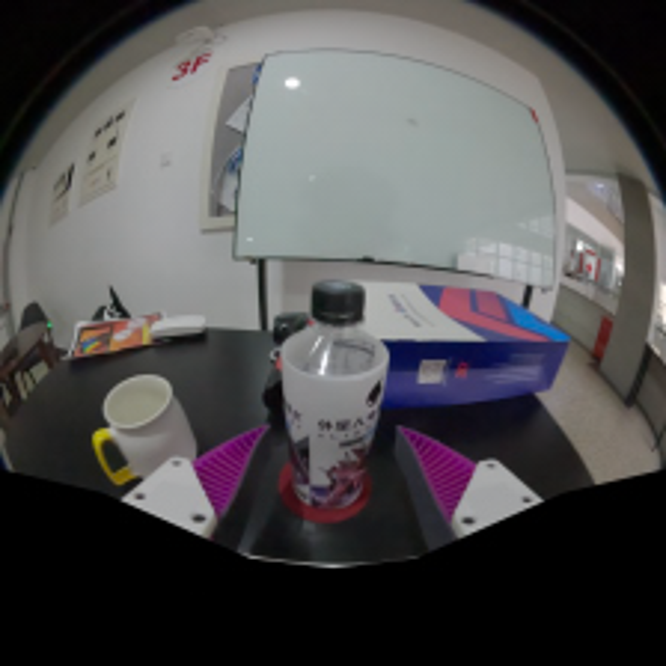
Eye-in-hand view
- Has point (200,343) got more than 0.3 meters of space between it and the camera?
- Yep
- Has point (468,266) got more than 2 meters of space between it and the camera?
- Nope
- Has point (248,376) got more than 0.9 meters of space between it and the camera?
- Nope
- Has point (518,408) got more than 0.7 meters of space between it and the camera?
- Nope
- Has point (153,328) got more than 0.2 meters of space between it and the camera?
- Yep
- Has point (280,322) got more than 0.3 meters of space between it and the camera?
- Yep
